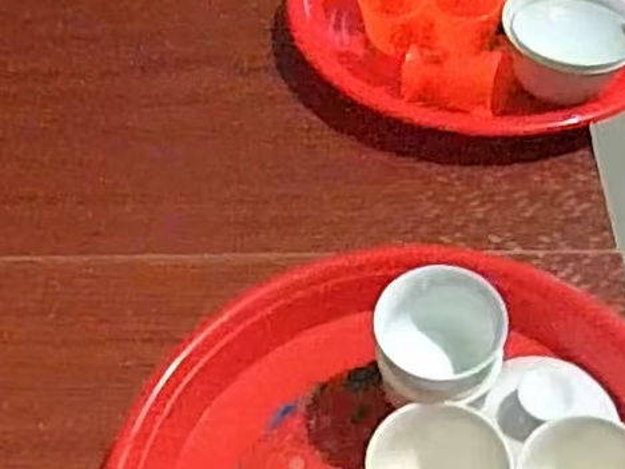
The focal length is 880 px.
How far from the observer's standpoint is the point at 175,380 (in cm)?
41.1

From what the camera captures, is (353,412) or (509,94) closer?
(353,412)

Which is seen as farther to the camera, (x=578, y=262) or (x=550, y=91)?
(x=550, y=91)

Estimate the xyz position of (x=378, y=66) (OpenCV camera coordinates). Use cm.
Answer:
(4.1, -10.4, 54.0)

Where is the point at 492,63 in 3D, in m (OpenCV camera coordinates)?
(0.106, -0.101, 0.513)

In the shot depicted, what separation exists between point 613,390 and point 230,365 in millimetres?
180

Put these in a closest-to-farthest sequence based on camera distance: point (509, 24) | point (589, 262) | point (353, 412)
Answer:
point (353, 412), point (589, 262), point (509, 24)

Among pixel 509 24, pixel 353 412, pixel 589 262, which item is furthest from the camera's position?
pixel 509 24

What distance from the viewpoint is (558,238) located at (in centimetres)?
47.9

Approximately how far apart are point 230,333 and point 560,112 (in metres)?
0.238

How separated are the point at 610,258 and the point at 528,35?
0.466 ft

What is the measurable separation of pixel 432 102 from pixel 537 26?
0.252 ft

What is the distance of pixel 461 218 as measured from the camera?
0.499m

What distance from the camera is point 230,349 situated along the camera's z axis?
16.86 inches

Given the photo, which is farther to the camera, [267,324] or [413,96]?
[413,96]

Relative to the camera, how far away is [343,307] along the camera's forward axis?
0.434m

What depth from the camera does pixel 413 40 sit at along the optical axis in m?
0.534

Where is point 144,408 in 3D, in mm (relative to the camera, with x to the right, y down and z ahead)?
(-73, 76, 398)

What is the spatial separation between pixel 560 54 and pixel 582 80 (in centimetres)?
2.5

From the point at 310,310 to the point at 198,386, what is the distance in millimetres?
64

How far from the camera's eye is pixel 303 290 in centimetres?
43.6

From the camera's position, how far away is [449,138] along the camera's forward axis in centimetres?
53.6

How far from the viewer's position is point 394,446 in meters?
0.356
